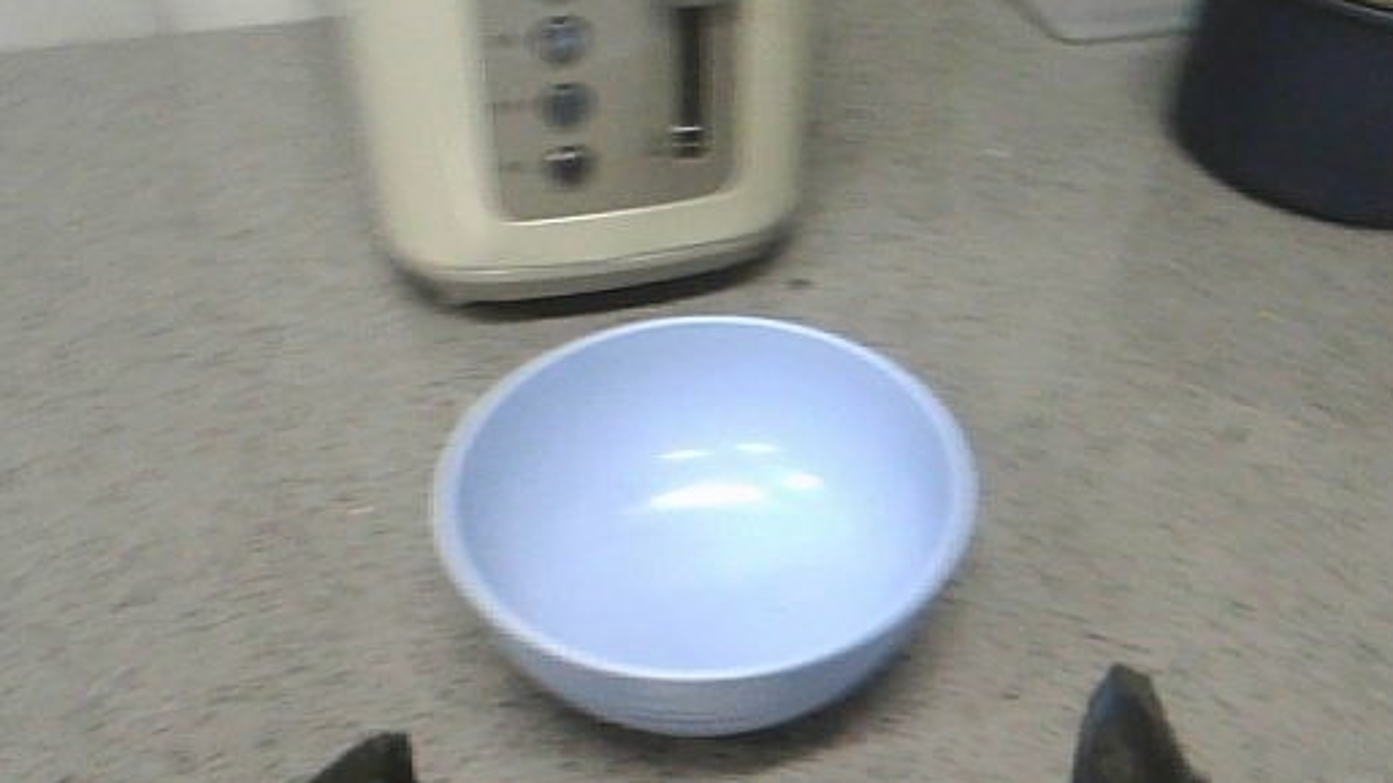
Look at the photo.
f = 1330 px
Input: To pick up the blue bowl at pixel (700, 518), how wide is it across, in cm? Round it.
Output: 13
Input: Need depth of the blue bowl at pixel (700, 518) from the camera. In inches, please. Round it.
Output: 16
